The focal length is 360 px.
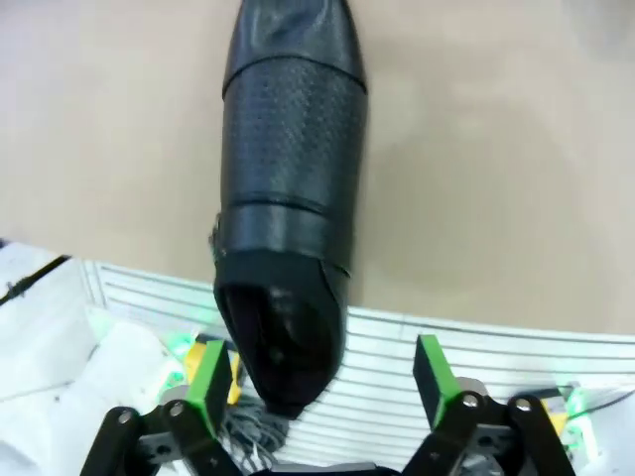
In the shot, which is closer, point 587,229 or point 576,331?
point 587,229

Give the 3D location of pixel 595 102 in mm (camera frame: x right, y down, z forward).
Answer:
(179, -91, 169)

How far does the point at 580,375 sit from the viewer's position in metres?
0.41

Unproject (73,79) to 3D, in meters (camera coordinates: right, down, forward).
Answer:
(-0.207, -0.140, 0.234)

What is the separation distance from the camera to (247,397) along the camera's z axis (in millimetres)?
561

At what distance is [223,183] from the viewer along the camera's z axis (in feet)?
0.60

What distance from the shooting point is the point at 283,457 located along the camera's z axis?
637 millimetres

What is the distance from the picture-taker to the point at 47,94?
24.5 centimetres

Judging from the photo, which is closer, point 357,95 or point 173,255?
point 357,95

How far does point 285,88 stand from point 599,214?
8.88 inches

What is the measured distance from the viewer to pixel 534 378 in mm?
432

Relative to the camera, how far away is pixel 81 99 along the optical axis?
0.24m

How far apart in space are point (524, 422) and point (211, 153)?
23.8 centimetres

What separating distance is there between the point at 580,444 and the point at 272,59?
25.34 inches

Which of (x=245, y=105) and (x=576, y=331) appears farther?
(x=576, y=331)

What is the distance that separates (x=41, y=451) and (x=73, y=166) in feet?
1.20

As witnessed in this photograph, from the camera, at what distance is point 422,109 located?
201 millimetres
